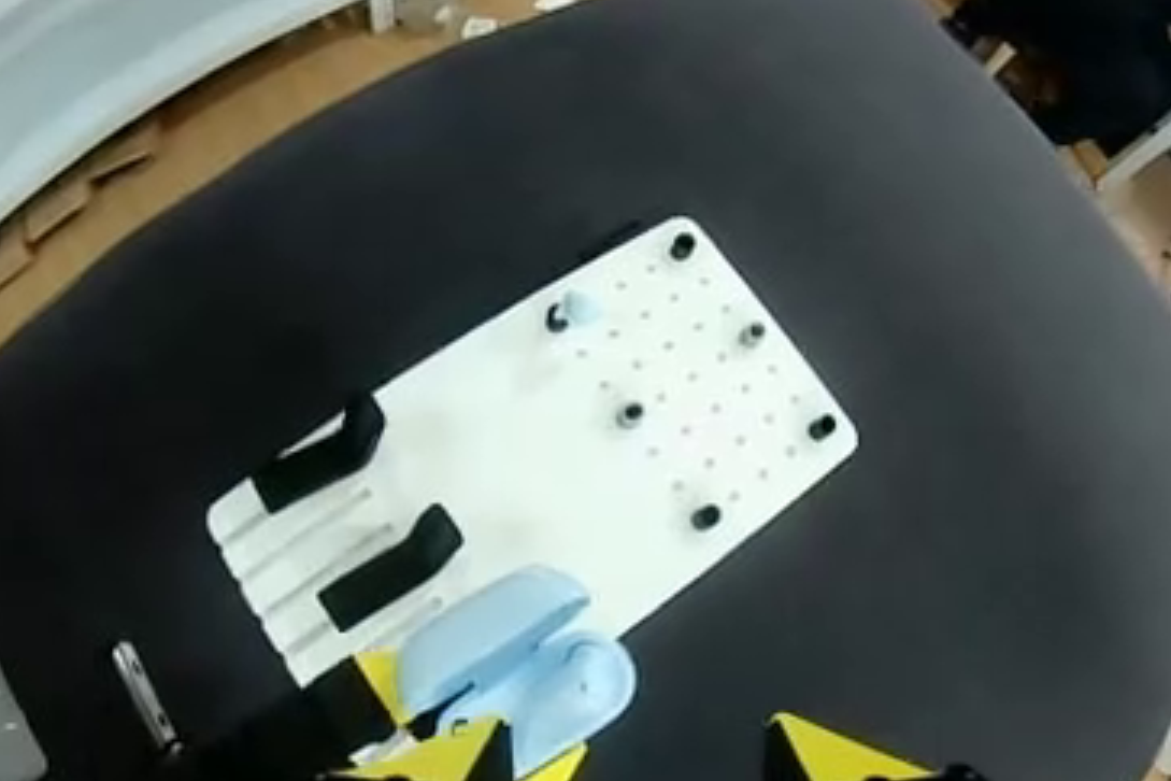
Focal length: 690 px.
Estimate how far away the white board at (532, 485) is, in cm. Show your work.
True span ≈ 15.8 cm
Edges: (447, 350), (624, 631)
Span in pixels = √((624 − 447)² + (631 − 350)²) = 332 px
Distance = focal length × true span / span in pixels = 690 × 15.8 / 332 = 32.8 cm
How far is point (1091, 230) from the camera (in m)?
0.462
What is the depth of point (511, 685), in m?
0.149
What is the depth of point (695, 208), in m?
0.371
